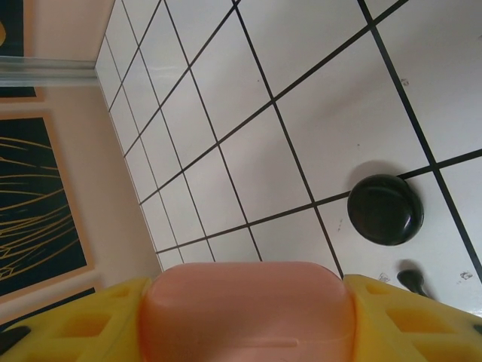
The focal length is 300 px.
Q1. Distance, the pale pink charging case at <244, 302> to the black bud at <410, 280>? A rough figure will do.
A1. 18 centimeters

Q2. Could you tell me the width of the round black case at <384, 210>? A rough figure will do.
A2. 5 centimeters

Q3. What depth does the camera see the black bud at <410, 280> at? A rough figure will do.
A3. 20 centimeters

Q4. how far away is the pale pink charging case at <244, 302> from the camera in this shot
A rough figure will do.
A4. 7 centimeters

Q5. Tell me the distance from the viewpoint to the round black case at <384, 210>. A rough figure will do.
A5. 20 centimeters

